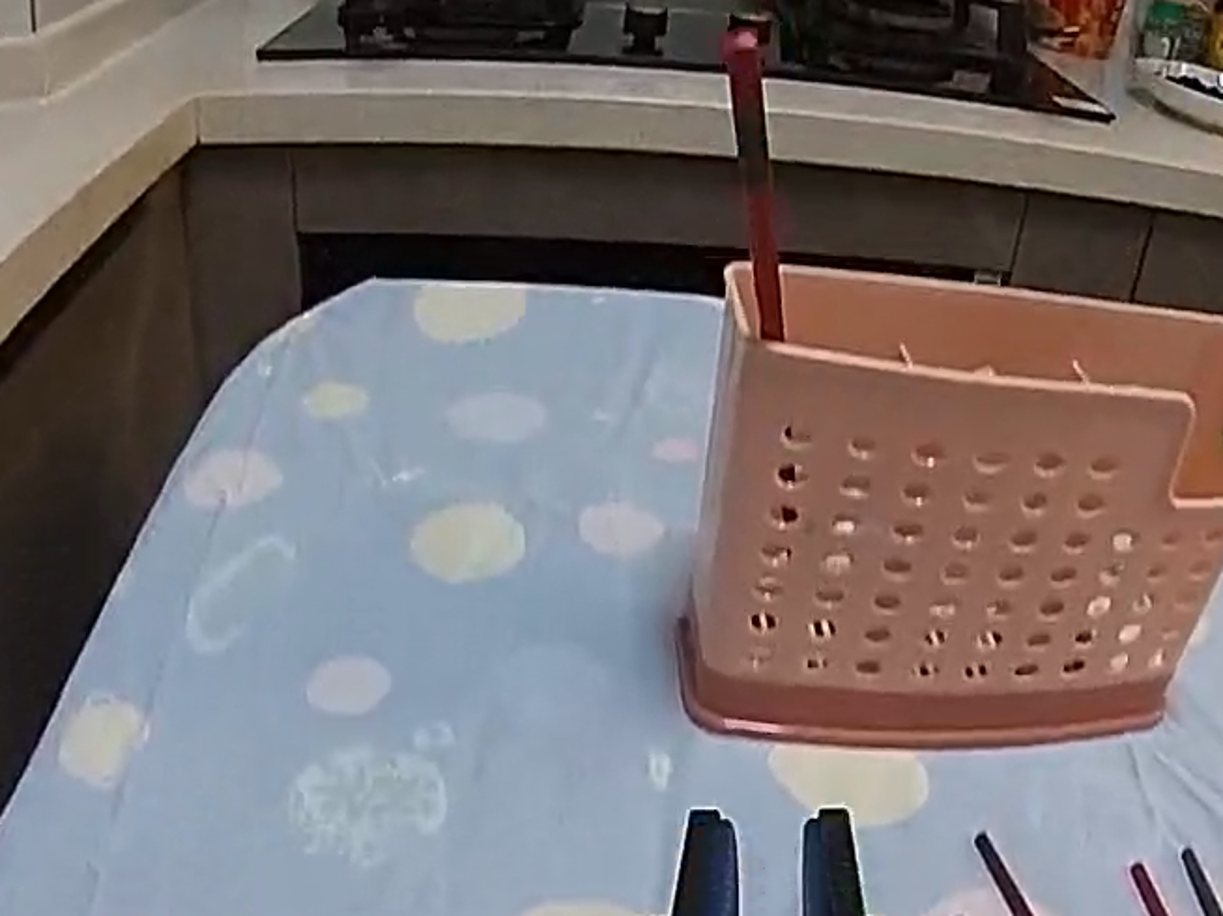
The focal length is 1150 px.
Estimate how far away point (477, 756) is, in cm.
36.3
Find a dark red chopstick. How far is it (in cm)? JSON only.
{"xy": [988, 851], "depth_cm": 36.0}
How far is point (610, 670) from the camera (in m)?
0.406
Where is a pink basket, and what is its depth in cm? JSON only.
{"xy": [977, 515], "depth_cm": 34.6}
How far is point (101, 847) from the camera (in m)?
0.304
